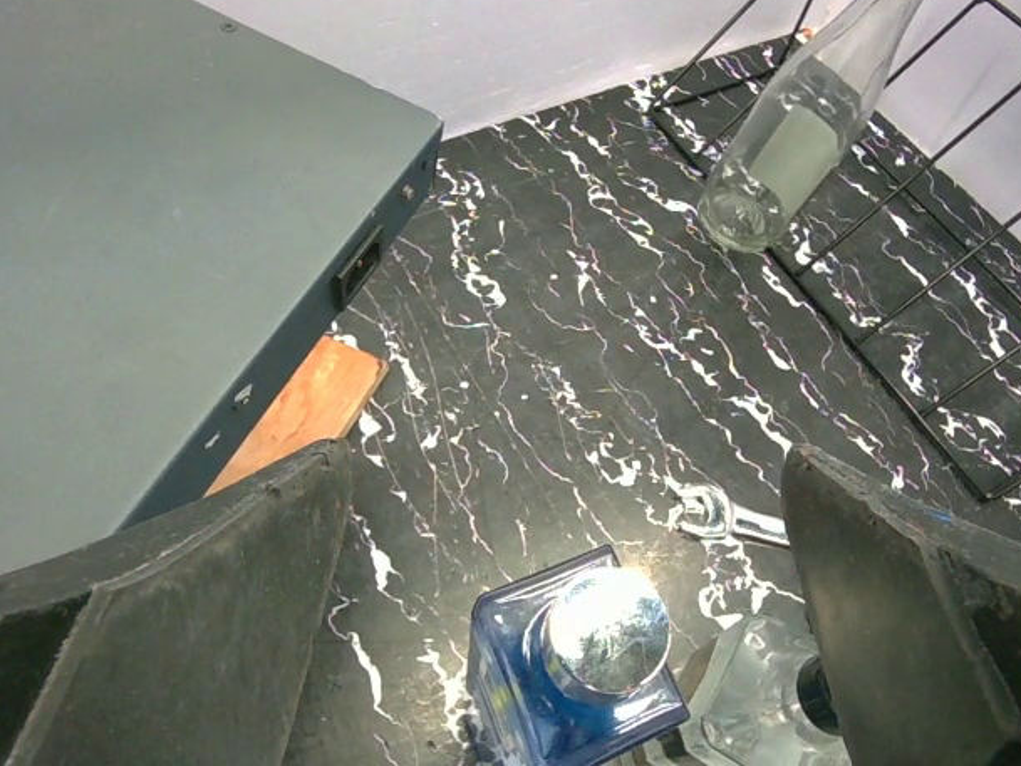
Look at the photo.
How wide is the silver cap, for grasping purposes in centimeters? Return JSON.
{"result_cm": 3.4}
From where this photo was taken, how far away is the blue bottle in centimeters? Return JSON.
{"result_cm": 20.3}
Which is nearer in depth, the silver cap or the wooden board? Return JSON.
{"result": "silver cap"}
